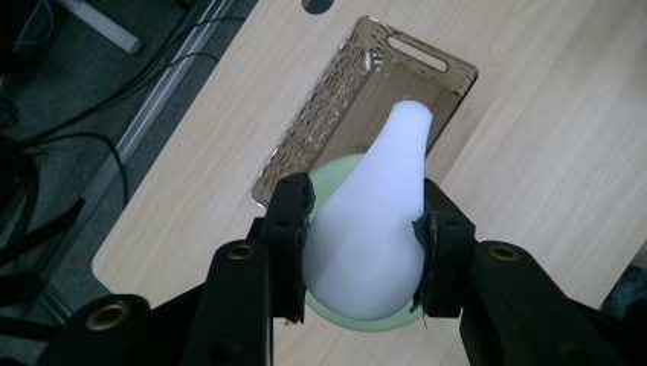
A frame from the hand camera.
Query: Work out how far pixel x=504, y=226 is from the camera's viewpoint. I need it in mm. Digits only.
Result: 407
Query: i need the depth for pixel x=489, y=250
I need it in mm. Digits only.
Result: 72
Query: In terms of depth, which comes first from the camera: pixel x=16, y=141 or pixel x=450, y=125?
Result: pixel x=450, y=125
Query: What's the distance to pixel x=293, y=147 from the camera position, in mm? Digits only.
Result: 433
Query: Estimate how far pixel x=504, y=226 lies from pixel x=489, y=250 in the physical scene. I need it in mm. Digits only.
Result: 385
